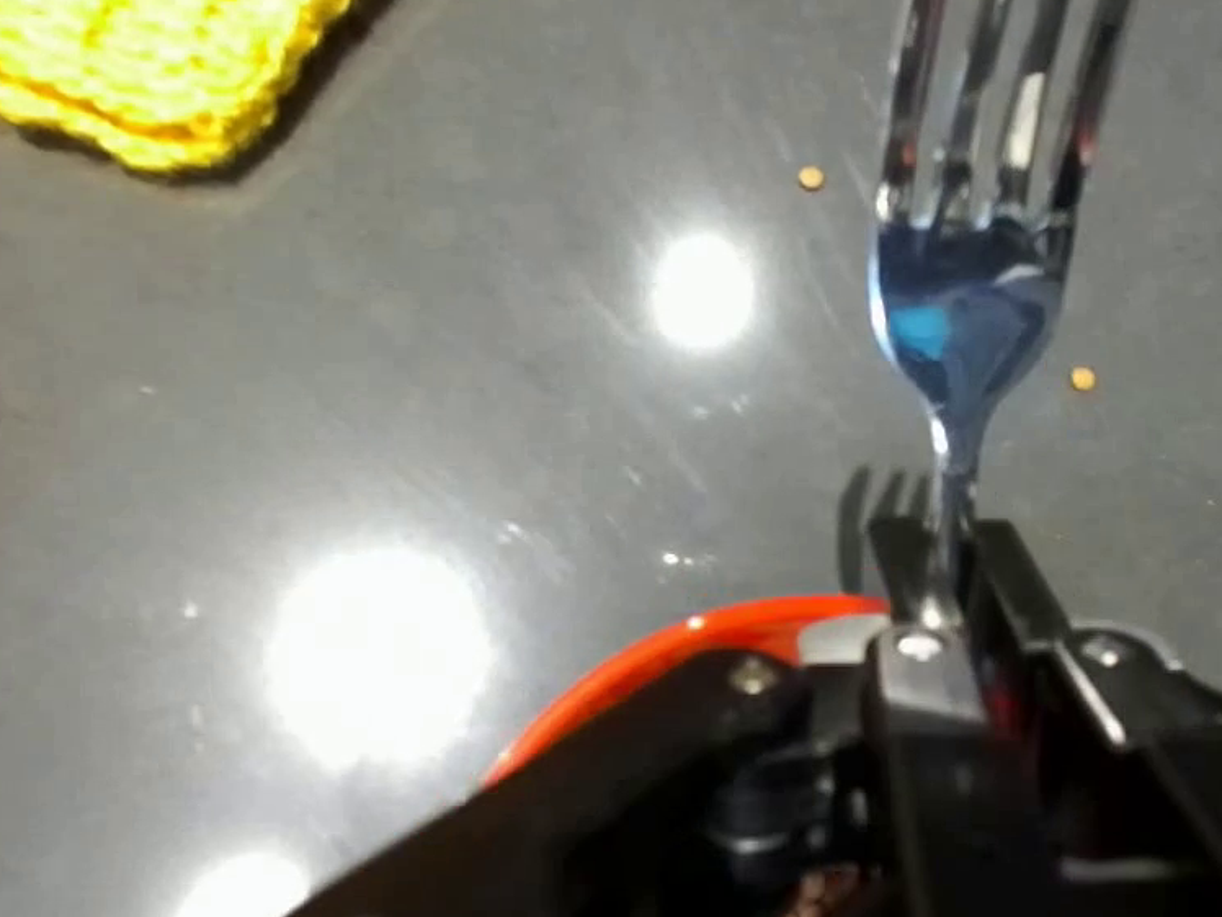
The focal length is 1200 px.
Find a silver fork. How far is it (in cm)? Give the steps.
Location: (969, 260)
Endpoints: (877, 217), (1068, 264)
Apparent size = √((1068 − 877)² + (264 − 217)²) = 197 px
Actual size ≈ 2.5 cm
Depth = focal length × actual size / apparent size = 1200 × 2.5 / 197 = 15.2 cm
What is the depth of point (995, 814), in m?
0.094
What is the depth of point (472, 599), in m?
0.248
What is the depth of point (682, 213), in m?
0.278
